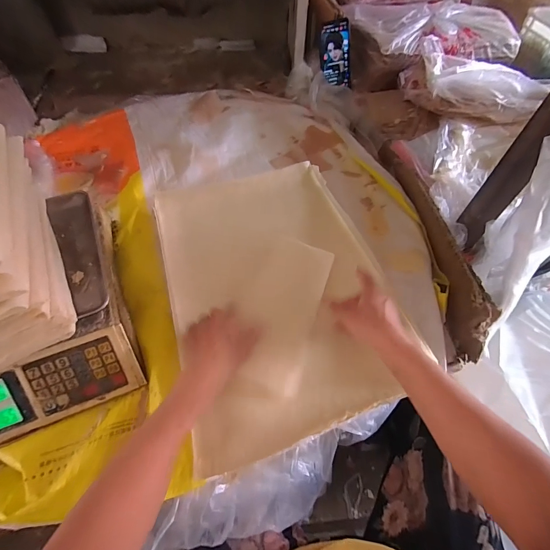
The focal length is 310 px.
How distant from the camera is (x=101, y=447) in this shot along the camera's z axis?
395 mm

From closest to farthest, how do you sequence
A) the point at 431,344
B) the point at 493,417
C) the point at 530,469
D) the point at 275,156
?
the point at 530,469 → the point at 493,417 → the point at 431,344 → the point at 275,156

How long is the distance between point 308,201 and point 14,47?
1.09 metres

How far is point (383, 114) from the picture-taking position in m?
0.72

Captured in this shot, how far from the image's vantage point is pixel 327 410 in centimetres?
40.4

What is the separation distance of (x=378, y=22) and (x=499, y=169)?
1.919ft

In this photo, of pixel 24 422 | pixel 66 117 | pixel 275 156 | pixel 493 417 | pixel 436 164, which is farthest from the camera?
pixel 66 117

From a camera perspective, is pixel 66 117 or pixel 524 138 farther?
pixel 66 117

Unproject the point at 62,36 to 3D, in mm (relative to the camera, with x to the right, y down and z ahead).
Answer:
(-686, -769, 997)

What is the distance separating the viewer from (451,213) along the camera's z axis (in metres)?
0.55

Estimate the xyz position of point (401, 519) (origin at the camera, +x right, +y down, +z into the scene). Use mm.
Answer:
(186, 359, 455)

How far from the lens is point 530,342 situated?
0.56 meters

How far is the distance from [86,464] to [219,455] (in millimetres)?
165

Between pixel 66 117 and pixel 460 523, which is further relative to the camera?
pixel 66 117

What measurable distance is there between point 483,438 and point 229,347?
0.28 m

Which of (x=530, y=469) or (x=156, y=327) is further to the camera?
(x=156, y=327)

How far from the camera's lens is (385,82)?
31.28 inches

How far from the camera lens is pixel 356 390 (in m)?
0.43

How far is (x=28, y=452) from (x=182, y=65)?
1070 millimetres

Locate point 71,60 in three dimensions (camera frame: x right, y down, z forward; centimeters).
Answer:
(-68.6, -72.2, 104.1)

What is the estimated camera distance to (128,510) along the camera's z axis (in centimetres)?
28.0

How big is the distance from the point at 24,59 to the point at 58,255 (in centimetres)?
98.8

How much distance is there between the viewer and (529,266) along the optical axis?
0.39 m
